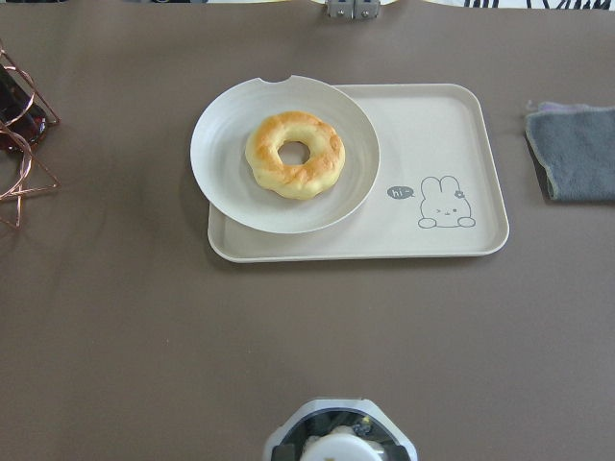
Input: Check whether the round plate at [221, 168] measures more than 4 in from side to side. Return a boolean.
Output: True
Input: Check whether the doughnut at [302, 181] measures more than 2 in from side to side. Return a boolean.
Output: True
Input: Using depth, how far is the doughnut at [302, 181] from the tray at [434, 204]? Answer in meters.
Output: 0.145 m.
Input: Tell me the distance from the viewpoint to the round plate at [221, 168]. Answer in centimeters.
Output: 47.9 cm.
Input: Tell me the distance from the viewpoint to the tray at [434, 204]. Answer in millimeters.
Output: 477 mm.
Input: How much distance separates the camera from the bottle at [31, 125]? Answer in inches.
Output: 19.2 in.
